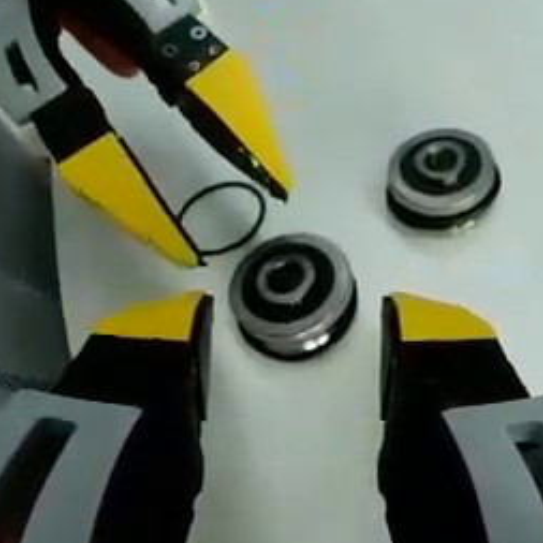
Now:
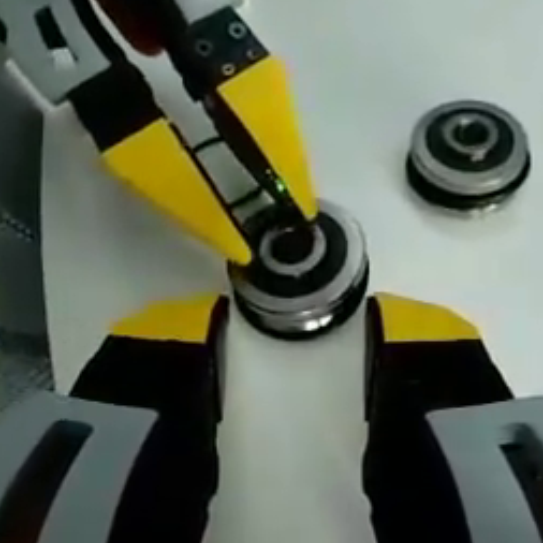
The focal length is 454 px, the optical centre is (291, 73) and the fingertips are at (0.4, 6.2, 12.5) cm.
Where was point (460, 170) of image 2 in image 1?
[432, 194]
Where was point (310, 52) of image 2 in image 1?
[292, 93]
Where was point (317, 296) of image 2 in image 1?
[311, 318]
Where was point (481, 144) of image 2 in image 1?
[452, 169]
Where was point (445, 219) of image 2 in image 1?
[425, 240]
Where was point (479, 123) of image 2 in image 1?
[449, 149]
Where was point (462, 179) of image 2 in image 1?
[435, 202]
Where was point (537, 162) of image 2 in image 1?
[507, 178]
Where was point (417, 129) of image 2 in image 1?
[393, 161]
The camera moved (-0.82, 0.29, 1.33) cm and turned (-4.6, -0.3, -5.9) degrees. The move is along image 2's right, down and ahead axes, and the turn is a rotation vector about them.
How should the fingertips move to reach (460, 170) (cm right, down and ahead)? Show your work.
In image 1: (432, 194)
Lens distortion: significant, but it mostly cancels in the depth
Corrected for the turn = (432, 194) rotated by (4.6, 0.3, 5.9) degrees = (421, 170)
Shift in x = 421 - 460 = -39 px
Pixels from centre = 421 - 291 = 130 px
Depth = (focal length * move right - pixels from centre * move ahead) / shift = (454 * (-0.82) - 130 * 1.33) / (-39) = (-372.28 - 172.9) / (-39) = -545.18 / (-39) = 14.0 cm
Right of the camera: about 5.6 cm
Down from the camera: about 3.2 cm
Offset = (right, down, depth) - fingertips = (5.6, 3.2, 14.0) - (0.4, 6.2, 12.5) = (5.2, -3.0, 1.5) cm
Would the fingertips close on that exact spot? no
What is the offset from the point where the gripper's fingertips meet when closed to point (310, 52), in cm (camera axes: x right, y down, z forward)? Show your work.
In image 1: (292, 93)
Lens distortion: small
Corrected for the turn = (292, 93) rotated by (4.6, 0.3, 5.9) degrees = (294, 57)
Shift in x = 294 - 310 = -16 px
Pixels from centre = 294 - 291 = 3 px
Depth = (focal length * move right - pixels from centre * move ahead) / shift = (454 * (-0.82) - 3 * 1.33) / (-16) = (-372.28 - 3.99) / (-16) = -376.27 / (-16) = 23.5 cm
Right of the camera = (x - centre x) * depth / focal length = (310 - 291) * 23.5 / 454 = 1.0 cm
Down from the camera = (y - centre y) * depth / focal length = (52 - 73) * 23.5 / 454 = -1.1 cm
Offset = (right, down, depth) - fingertips = (1.0, -1.1, 23.5) - (0.4, 6.2, 12.5) = (0.6, -7.3, 11.0) cm
Would the fingertips close on that exact spot? no
